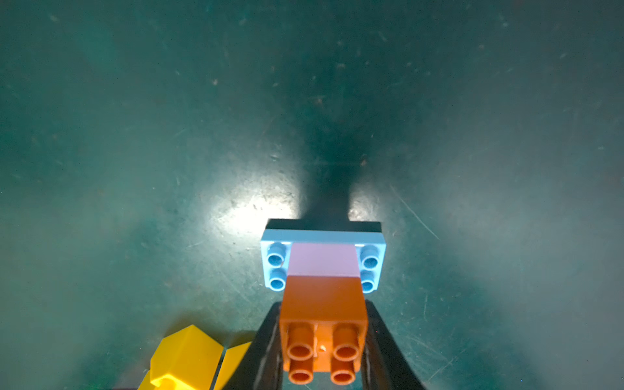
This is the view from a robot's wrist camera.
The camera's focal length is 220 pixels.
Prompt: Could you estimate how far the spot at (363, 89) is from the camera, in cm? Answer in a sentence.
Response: As far as I can tell, the spot at (363, 89) is 7.9 cm from the camera.

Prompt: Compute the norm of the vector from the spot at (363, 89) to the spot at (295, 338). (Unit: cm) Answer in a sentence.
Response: distance from the spot at (363, 89) to the spot at (295, 338) is roughly 8.5 cm

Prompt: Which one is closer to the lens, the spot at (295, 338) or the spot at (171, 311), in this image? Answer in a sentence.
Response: Between the spot at (295, 338) and the spot at (171, 311), the lens is nearest to the spot at (295, 338).

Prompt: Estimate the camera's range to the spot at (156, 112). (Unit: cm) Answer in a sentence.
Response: From where the picture was taken, the spot at (156, 112) is about 8.3 cm away.

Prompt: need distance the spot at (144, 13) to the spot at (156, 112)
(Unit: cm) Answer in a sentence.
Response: As the crow flies, the spot at (144, 13) to the spot at (156, 112) is 2.9 cm.

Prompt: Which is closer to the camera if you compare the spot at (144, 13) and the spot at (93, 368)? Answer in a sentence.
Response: Between the spot at (144, 13) and the spot at (93, 368), the one more in the foreground is the spot at (144, 13).

